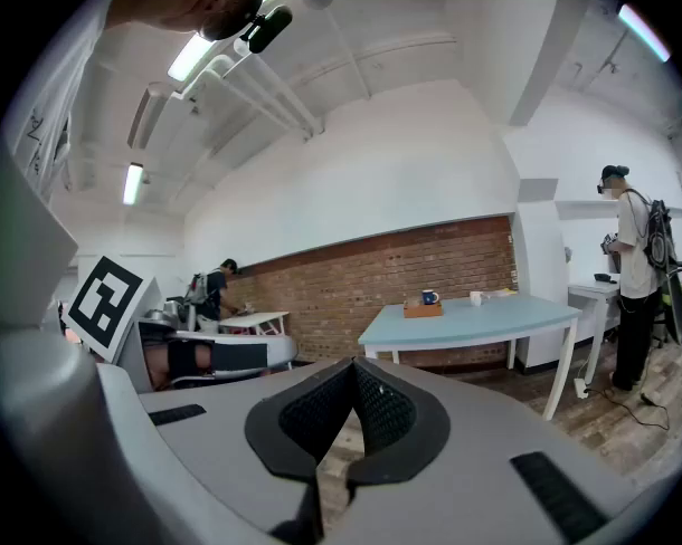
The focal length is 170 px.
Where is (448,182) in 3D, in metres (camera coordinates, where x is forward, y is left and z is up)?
(1.139, -0.866, 0.744)

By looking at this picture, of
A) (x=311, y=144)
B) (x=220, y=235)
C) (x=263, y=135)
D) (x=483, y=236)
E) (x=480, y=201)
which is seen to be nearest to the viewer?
(x=480, y=201)

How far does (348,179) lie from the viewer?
150.3cm

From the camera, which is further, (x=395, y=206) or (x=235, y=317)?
(x=235, y=317)

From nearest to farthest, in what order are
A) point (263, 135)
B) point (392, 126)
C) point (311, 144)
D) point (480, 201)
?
point (480, 201) → point (392, 126) → point (311, 144) → point (263, 135)

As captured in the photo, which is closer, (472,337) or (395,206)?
(472,337)

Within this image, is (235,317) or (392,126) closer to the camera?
(392,126)

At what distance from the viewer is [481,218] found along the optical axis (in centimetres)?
114.9

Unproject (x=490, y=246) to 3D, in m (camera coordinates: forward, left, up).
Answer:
(1.128, -1.253, 0.233)

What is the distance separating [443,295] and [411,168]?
1139 mm

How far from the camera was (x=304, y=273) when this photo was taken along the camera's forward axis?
1.890m

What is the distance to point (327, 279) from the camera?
1775 mm

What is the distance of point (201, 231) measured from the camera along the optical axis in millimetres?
2744

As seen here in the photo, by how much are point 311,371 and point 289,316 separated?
2.082 meters

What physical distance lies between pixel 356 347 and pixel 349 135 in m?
2.210

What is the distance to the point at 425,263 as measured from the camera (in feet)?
4.501

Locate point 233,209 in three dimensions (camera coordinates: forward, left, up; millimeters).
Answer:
(2264, 1627, 950)

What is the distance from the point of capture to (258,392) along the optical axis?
65mm

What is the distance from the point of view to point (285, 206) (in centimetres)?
182.0

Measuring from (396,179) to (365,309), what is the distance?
4.053ft

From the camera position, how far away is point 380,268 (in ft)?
5.047

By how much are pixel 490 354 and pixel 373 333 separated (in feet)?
4.186

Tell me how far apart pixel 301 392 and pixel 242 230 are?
101.24 inches
